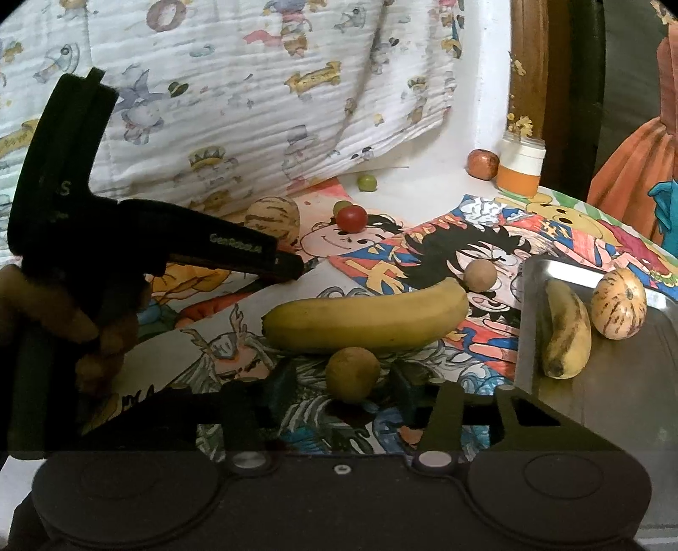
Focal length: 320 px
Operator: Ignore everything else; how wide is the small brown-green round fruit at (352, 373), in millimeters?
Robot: 26 mm.
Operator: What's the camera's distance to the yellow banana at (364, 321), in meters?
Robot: 0.164 m.
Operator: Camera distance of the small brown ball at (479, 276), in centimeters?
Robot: 22.8 cm.
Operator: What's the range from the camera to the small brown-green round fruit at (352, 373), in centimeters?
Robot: 14.5 cm.
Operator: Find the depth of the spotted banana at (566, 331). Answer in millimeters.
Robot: 159 mm.
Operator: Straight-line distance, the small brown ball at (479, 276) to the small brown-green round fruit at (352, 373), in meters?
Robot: 0.139 m.
